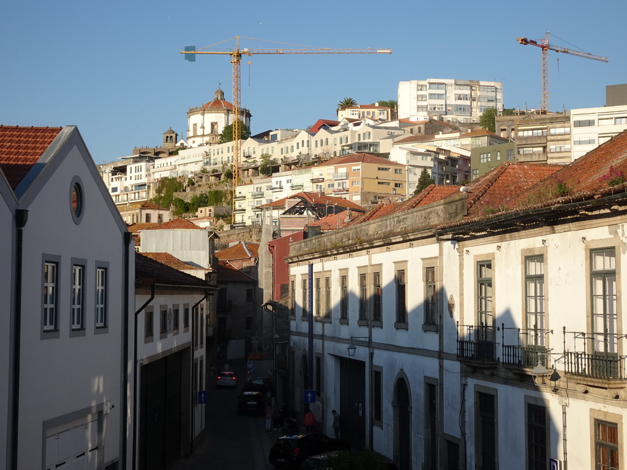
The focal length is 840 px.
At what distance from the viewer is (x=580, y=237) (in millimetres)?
17438

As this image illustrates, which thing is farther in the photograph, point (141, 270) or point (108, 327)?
point (141, 270)

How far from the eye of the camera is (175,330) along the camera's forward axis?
3080 cm

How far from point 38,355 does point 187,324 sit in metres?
17.4

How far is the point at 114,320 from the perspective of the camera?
855 inches

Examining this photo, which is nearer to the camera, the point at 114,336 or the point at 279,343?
the point at 114,336

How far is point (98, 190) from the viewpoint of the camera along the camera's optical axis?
68.0 ft

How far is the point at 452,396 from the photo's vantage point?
2369 centimetres

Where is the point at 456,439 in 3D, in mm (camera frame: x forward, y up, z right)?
(23188, -5670, 3970)

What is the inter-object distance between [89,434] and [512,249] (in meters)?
11.1

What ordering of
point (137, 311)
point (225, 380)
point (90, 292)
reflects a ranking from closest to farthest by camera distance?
1. point (90, 292)
2. point (137, 311)
3. point (225, 380)

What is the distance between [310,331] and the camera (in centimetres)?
3591

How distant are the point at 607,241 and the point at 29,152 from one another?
40.1 ft

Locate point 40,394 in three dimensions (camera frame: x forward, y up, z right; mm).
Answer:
(16750, -3200, -5484)

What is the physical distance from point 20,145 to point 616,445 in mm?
13931

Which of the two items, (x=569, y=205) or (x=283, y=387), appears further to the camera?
(x=283, y=387)

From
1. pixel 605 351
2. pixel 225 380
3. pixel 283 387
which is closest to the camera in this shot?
pixel 605 351

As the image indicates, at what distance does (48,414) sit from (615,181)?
12.3 meters

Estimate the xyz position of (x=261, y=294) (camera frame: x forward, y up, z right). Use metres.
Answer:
(67.25, -4.76, -4.17)

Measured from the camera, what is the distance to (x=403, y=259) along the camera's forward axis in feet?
92.0

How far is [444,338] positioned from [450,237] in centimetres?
302

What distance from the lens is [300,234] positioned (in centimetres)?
5022

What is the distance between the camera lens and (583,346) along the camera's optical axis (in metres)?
17.2
